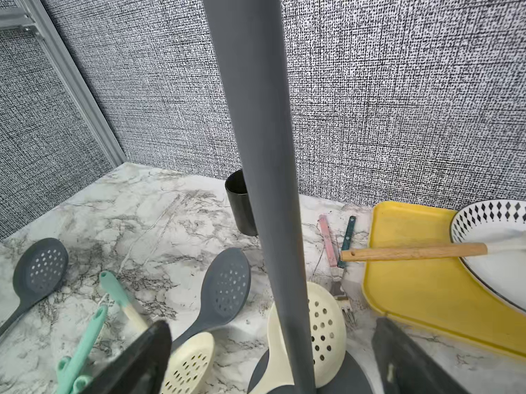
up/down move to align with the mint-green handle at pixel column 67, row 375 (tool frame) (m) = 0.21 down
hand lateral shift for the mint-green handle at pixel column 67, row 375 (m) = 0.25 to the left
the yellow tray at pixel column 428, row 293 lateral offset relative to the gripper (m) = 0.21 to the right
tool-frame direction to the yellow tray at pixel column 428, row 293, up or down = down
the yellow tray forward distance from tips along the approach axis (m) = 0.17
